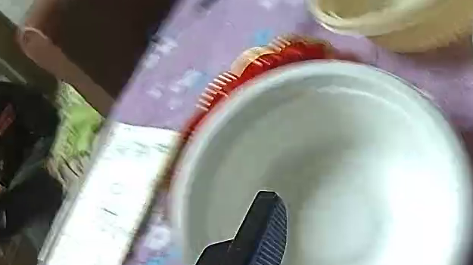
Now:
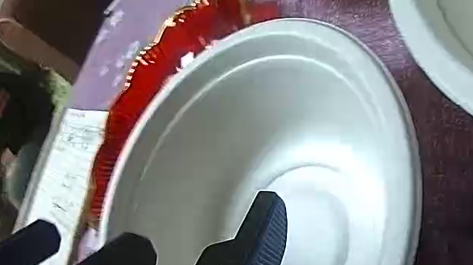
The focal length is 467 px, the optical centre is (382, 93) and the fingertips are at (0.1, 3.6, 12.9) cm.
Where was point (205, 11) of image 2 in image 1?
[289, 55]
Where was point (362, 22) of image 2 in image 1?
[432, 77]
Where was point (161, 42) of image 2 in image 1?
[241, 76]
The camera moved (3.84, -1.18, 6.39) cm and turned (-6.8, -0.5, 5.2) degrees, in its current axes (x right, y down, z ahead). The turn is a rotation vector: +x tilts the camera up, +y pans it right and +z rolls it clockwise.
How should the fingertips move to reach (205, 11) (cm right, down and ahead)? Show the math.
Match in image 1: (289, 55)
Lens distortion: too large to triangulate
Depth ≈ 25.7 cm
Right of the camera ≈ -10.4 cm
Down from the camera ≈ -4.8 cm
Offset = (right, down, depth) - fingertips = (-10.4, -4.8, 25.7) - (0.1, 3.6, 12.9) = (-10.5, -8.4, 12.8) cm
Between the fingers? no
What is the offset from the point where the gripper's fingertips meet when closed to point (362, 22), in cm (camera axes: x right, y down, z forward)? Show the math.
Match in image 1: (432, 77)
Lens distortion: small
With the camera's turn undone = (432, 77) rotated by (6.8, 0.5, -5.2) degrees = (433, 16)
Shift in x = 433 - 362 = 71 px
Pixels from centre = 433 - 382 = 51 px
Depth = (focal length * move right - pixels from centre * move ahead) / shift = (467 * 3.84 - 51 * 6.39) / 71 = (1793.28 - 325.89) / 71 = 1467.39 / 71 = 20.7 cm
Right of the camera = (x - centre x) * depth / focal length = (362 - 382) * 20.7 / 467 = -0.9 cm
Down from the camera = (y - centre y) * depth / focal length = (22 - 93) * 20.7 / 467 = -3.1 cm
Offset = (right, down, depth) - fingertips = (-0.9, -3.1, 20.7) - (0.1, 3.6, 12.9) = (-1.0, -6.7, 7.8) cm
Between the fingers? no
